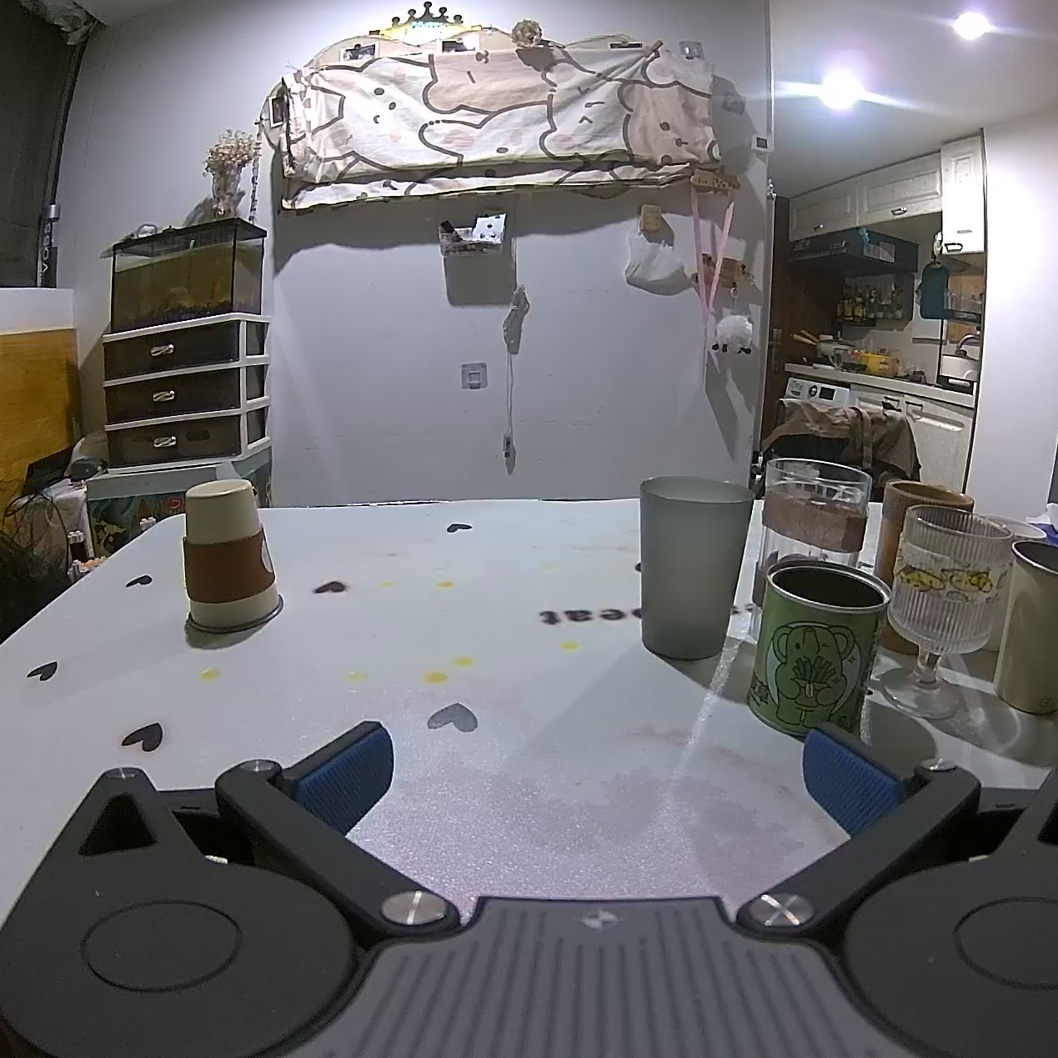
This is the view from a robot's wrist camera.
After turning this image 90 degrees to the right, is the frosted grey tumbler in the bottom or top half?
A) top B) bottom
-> B) bottom
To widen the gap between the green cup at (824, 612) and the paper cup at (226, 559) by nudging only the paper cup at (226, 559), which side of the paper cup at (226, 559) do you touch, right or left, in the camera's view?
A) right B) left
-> A) right
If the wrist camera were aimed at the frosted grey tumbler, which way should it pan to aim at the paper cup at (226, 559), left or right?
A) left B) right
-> A) left
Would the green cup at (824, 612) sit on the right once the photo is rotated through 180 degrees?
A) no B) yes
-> A) no
